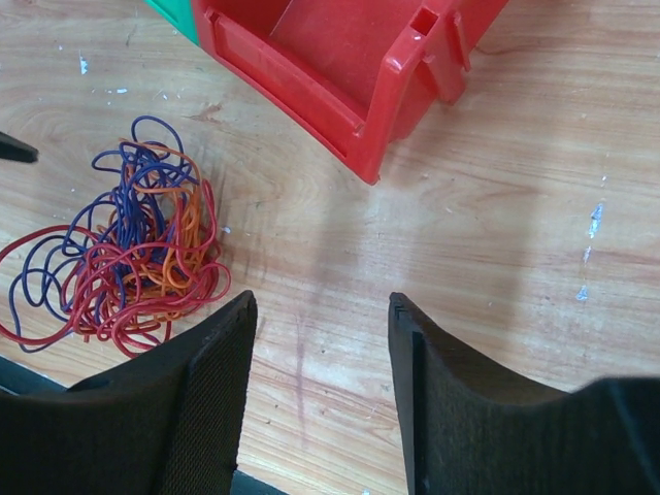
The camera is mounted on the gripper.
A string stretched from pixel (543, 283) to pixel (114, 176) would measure 10.5 inches.
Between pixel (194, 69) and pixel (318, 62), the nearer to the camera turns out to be pixel (318, 62).
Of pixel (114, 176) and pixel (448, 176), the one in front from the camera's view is pixel (448, 176).
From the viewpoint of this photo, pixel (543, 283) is 7.7 inches away.
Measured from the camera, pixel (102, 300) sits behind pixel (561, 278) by 1.8 inches.
